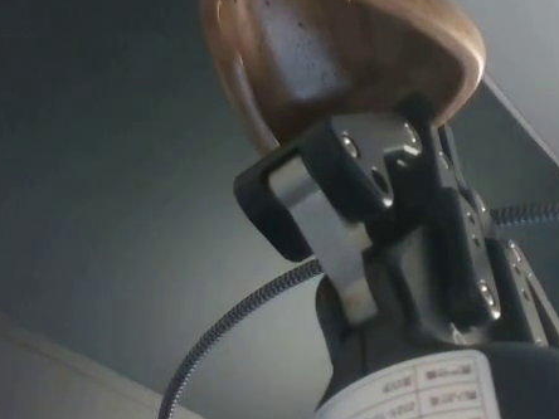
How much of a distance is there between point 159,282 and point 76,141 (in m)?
0.226

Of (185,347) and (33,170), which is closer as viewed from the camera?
(33,170)

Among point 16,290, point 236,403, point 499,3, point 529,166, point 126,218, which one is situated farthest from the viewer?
point 529,166

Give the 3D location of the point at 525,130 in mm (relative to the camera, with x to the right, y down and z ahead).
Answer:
(552, -178, 1706)

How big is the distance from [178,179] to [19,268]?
265 mm

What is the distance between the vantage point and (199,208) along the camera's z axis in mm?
1153

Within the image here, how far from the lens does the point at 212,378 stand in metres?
1.150

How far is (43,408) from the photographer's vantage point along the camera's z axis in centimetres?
97.3

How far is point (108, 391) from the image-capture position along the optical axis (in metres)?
1.033

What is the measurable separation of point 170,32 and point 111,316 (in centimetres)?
42.1

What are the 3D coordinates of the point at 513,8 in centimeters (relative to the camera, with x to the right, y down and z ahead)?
(42.6, -36.7, 139.6)

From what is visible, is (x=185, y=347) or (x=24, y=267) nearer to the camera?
(x=24, y=267)

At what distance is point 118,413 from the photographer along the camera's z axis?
1040 millimetres

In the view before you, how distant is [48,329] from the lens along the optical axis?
986mm

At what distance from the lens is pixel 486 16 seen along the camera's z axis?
4.730 feet

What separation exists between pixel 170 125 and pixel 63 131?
16.5 centimetres

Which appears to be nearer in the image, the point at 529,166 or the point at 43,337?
the point at 43,337

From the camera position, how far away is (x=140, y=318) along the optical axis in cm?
107.3

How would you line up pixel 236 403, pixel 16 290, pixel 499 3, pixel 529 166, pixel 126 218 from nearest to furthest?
pixel 16 290, pixel 126 218, pixel 236 403, pixel 499 3, pixel 529 166

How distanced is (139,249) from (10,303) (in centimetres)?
19.0

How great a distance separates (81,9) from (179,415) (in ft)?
1.915

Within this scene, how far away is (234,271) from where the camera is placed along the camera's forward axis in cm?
119.0

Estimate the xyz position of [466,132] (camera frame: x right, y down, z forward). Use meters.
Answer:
(0.384, -0.158, 1.562)
